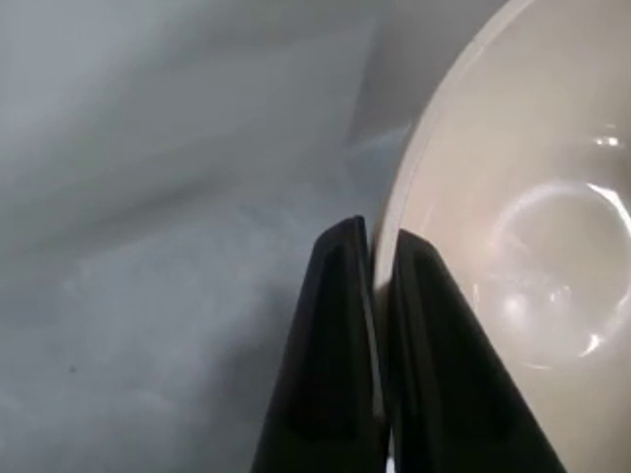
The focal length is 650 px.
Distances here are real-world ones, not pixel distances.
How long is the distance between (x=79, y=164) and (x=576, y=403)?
265 millimetres

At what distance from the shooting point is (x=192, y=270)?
680 mm

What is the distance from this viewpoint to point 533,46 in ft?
0.467

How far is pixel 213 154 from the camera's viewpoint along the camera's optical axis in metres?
0.411

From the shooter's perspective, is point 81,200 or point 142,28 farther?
point 81,200

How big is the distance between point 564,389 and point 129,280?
0.564 meters

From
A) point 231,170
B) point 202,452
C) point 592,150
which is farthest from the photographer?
point 202,452

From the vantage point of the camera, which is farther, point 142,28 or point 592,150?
point 142,28

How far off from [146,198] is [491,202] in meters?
0.315

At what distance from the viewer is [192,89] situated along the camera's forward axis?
11.98 inches

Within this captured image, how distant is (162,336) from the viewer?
0.669 meters

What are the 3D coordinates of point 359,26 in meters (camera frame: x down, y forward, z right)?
(-0.099, 0.312, 0.021)

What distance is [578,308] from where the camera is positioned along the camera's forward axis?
0.177m

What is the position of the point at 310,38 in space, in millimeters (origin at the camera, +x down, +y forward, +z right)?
(-91, 304, -2)

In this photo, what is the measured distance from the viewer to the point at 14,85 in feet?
0.785

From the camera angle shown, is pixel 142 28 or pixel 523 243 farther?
pixel 142 28

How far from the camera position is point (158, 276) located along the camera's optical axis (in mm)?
676

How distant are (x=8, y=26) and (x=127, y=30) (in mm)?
42

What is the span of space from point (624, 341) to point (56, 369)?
60.2 centimetres

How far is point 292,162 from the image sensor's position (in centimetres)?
50.6

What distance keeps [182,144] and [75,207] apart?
0.279 ft

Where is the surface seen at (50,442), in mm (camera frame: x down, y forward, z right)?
(210, 648, -270)

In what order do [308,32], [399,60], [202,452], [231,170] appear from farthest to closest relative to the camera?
[202,452], [231,170], [399,60], [308,32]
